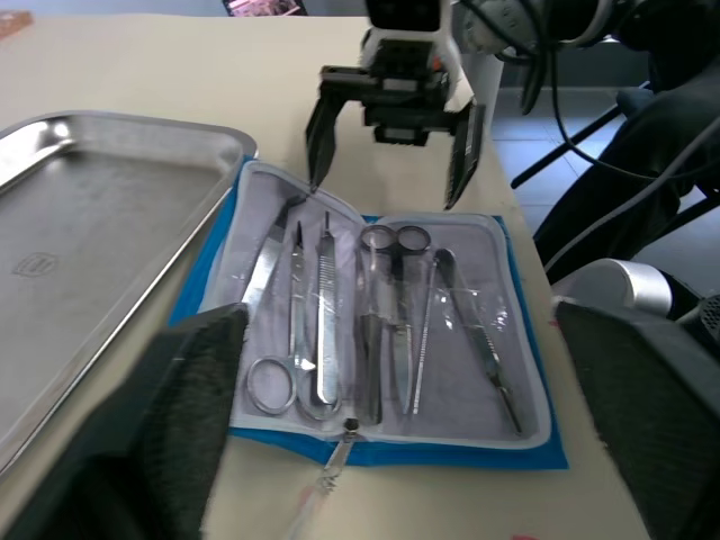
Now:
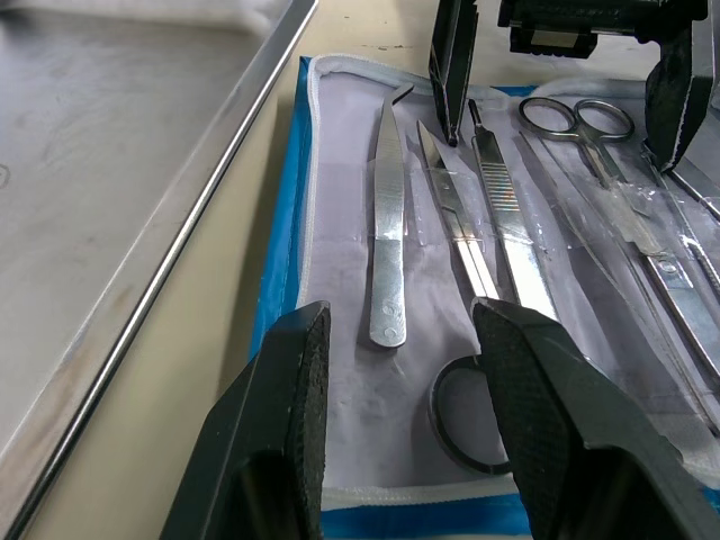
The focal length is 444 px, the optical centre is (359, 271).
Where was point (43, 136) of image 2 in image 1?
[79, 238]
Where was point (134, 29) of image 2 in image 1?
[146, 167]
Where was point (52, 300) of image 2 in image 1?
[69, 334]
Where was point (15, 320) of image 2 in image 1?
[48, 343]
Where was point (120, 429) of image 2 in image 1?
[92, 398]
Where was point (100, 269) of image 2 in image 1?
[97, 318]
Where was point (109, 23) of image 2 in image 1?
[132, 161]
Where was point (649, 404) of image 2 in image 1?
[357, 397]
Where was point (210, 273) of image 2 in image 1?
[155, 323]
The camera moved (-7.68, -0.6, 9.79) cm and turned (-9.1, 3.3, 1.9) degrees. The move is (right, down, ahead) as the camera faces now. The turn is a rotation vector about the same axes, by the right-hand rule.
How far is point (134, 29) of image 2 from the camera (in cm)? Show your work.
In image 1: (146, 167)
Lens distortion: small
With the camera's turn undone = (146, 167) rotated by (9.1, -3.3, -1.9) degrees = (96, 93)
Disparity in y = 93 - 29 = 64 px
Pixels from centre = 93 - 271 = -178 px
Depth = (focal length * move down - pixels from centre * move ahead) / disparity = (444 * (-0.6) - (-178) * 9.79) / 64 = (-266.4 - (-1742.62)) / 64 = 1476.22 / 64 = 23.1 cm
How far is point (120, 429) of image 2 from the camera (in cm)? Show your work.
In image 1: (92, 398)
Lens distortion: small
With the camera's turn undone = (92, 398) rotated by (9.1, -3.3, -1.9) degrees = (69, 337)
Disparity in y = 337 - 429 = -92 px
Pixels from centre = 337 - 271 = 66 px
Depth = (focal length * move down - pixels from centre * move ahead) / disparity = (444 * (-0.6) - 66 * 9.79) / (-92) = (-266.4 - 646.14) / (-92) = -912.54 / (-92) = 9.9 cm
